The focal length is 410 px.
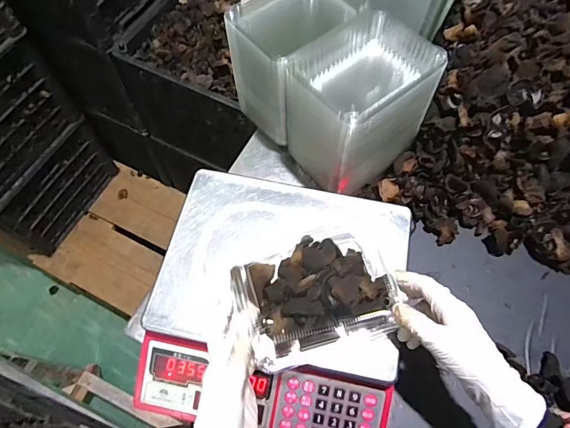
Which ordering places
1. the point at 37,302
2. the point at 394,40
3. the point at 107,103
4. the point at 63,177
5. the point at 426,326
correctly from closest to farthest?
the point at 426,326 → the point at 394,40 → the point at 107,103 → the point at 63,177 → the point at 37,302

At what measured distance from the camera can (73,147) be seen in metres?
1.166

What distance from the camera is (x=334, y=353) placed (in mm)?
541

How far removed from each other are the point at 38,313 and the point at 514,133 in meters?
1.426

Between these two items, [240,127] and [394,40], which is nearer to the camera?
[394,40]

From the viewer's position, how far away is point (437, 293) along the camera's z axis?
419 mm

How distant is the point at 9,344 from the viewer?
127.6 cm

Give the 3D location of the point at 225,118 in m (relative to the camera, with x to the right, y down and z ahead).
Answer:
(-0.133, -0.212, 0.900)

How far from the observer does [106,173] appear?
4.419 feet

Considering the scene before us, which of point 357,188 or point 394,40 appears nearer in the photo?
point 394,40

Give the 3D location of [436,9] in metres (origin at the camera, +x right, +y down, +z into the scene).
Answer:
(0.226, -0.305, 0.603)

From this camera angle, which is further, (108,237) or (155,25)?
(108,237)

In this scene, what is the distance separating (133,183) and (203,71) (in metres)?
0.629

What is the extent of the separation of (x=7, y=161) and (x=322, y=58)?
33.59 inches

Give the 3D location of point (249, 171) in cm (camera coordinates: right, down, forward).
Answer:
(-5.9, -7.2, 68.5)

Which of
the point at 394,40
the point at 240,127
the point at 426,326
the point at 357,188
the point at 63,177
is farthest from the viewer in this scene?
the point at 63,177

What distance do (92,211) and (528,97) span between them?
1.245 meters

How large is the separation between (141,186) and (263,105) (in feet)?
2.848

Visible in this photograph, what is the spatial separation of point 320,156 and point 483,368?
335 millimetres

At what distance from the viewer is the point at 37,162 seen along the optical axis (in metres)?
1.073

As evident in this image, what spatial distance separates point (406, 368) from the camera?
0.537 meters

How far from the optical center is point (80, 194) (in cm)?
128.2

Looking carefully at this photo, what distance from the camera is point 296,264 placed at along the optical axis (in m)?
0.458
